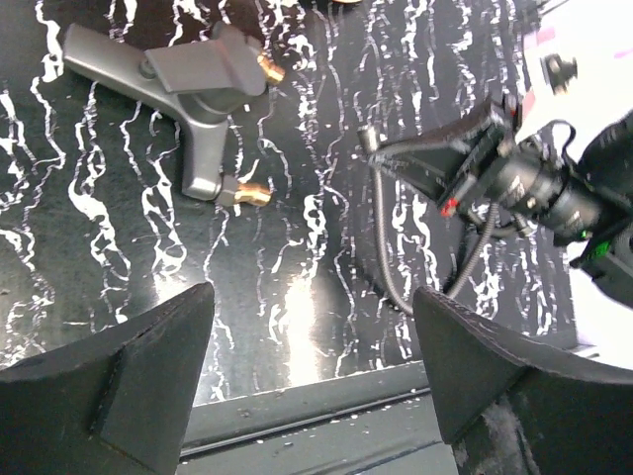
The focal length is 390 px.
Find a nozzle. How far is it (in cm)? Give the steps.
Location: (251, 193)
Opposite edges: (236, 192), (270, 196)
Span in pixels = √((270 − 236)² + (196 − 192)²) = 34 px
Actual span ≈ 3.3 cm
Depth = focal length × actual span ÷ span in pixels = 390 × 3.3 ÷ 34 = 37.9 cm
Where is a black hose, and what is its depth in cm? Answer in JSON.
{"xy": [462, 276], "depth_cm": 54.6}
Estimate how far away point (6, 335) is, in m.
0.275
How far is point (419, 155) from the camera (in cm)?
34.7
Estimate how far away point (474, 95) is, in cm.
62.1
